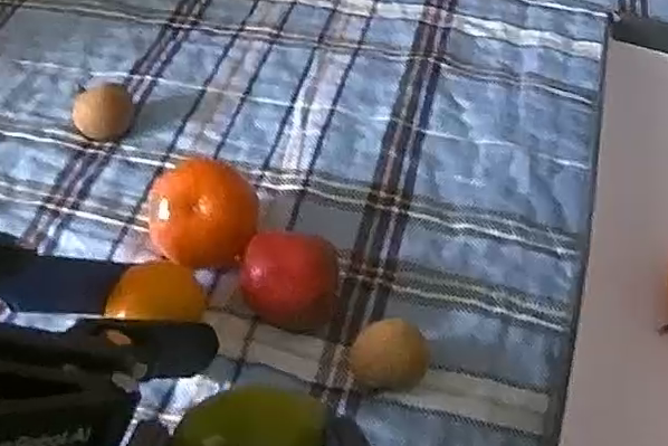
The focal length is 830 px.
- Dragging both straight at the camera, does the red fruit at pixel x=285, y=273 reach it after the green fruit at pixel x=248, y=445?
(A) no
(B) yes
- (B)
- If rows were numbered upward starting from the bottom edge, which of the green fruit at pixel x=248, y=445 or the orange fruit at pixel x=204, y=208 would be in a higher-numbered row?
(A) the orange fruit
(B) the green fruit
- (A)
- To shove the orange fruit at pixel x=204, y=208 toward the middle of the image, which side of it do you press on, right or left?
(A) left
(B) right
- (A)
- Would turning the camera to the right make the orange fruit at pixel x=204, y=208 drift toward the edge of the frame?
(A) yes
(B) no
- (A)
